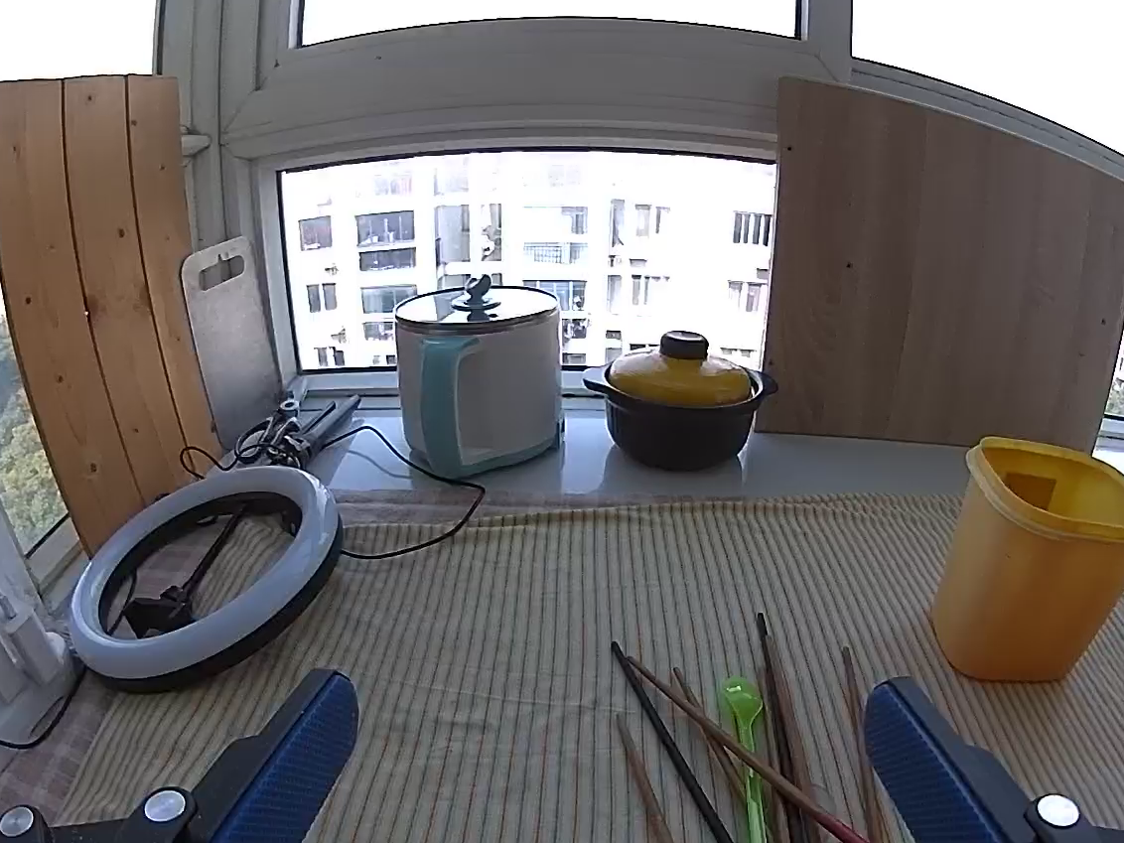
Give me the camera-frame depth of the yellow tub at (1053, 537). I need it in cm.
Looks like 28.2 cm.
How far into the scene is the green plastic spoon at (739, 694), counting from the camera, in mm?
Around 355 mm.
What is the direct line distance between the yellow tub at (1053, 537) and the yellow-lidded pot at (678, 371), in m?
It comes to 0.382 m.
